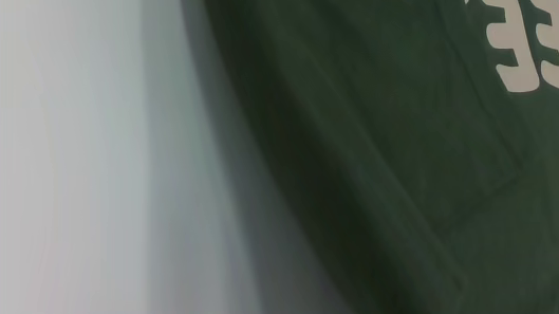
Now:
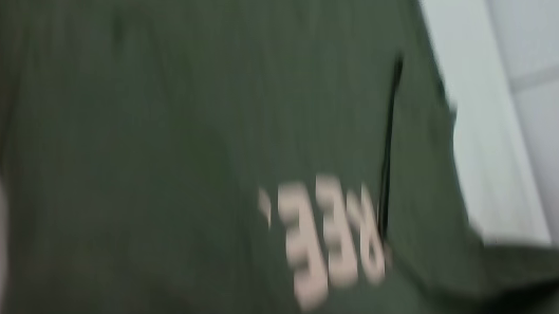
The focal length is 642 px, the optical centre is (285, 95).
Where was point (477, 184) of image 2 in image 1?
out of view
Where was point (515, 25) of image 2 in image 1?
out of view
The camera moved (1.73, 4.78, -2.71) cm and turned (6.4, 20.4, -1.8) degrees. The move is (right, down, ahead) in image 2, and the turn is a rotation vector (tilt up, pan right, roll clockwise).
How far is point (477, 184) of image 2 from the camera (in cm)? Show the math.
Match in image 1: out of view, so can't triangulate
Depth by eye ≈ 65.2 cm
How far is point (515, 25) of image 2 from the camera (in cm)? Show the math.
Match in image 1: out of view, so can't triangulate
Depth by eye ≈ 92.2 cm
